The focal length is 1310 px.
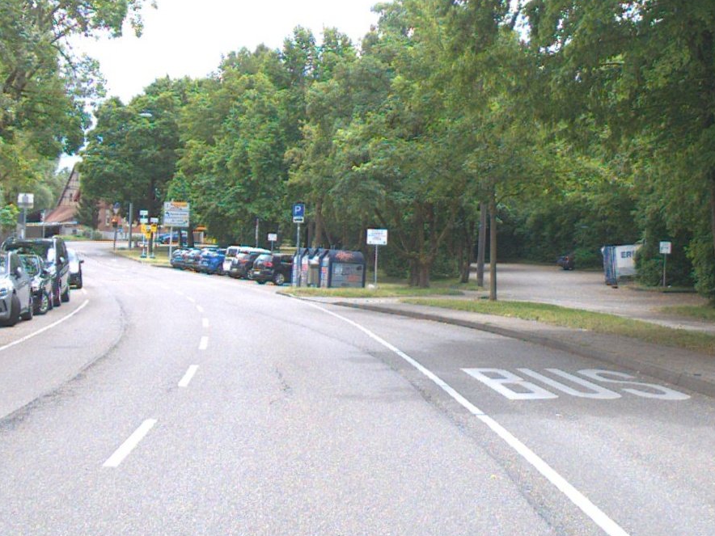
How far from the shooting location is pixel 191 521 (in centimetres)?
774

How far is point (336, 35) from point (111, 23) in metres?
34.9

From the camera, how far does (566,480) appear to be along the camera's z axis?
9.20 meters

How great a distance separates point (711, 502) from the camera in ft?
28.0

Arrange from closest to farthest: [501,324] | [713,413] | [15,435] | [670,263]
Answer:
[15,435], [713,413], [501,324], [670,263]

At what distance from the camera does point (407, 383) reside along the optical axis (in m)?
16.3

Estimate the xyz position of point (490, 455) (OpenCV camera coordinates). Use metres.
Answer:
(1.06, 1.42, 10.35)

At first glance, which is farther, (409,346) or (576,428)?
(409,346)

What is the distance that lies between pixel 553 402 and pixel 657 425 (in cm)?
216

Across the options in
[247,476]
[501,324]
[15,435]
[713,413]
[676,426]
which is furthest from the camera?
[501,324]

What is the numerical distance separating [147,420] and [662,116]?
16264 millimetres

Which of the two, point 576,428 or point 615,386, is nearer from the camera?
point 576,428

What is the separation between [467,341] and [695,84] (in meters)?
6.07

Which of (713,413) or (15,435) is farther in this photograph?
(713,413)

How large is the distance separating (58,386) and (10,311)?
477 inches

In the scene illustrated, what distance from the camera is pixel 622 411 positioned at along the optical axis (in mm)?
13439

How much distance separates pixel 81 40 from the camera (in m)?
43.0

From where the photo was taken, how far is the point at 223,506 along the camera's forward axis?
811 centimetres

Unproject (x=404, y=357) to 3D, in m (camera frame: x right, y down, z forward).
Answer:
(0.75, 1.33, 20.39)

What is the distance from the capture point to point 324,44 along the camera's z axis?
72639 mm

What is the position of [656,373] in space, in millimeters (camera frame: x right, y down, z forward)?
(4068, 1361, 17702)

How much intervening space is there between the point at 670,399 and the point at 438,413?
9.90ft

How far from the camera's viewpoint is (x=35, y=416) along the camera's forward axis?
12.9m
